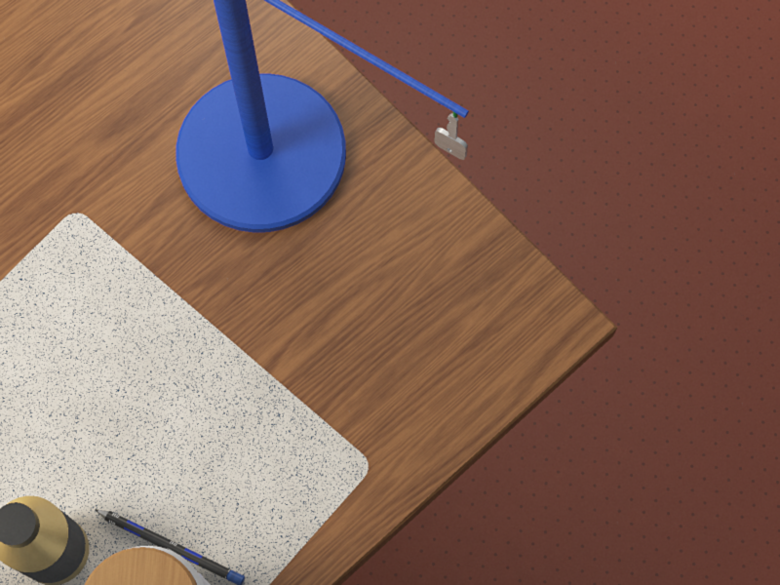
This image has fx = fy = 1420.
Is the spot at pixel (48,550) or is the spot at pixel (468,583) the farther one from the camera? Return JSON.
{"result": "spot at pixel (468,583)"}
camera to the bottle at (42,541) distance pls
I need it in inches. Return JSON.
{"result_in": 39.7}
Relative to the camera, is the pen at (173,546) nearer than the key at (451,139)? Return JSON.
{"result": false}
